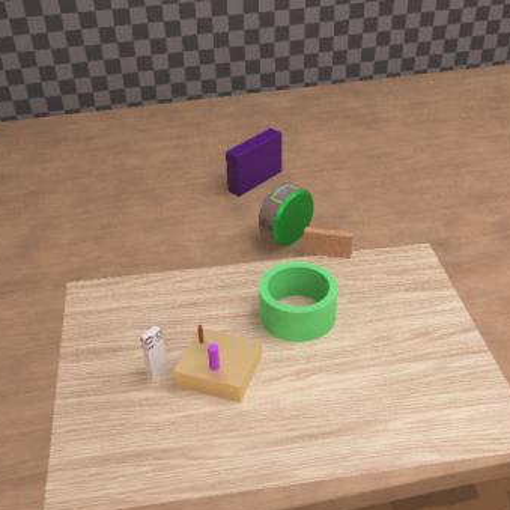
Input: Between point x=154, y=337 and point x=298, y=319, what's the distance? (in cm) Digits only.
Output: 17.0
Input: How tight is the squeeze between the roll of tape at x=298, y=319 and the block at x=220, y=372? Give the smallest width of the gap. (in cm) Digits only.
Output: 3.7
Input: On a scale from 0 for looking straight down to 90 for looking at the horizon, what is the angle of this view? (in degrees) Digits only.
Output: 53
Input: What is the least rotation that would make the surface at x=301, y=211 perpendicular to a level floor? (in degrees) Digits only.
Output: 0
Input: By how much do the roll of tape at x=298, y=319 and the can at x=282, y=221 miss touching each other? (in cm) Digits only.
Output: 7.8
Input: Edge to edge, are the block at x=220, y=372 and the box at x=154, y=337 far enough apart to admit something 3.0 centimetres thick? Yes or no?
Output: no
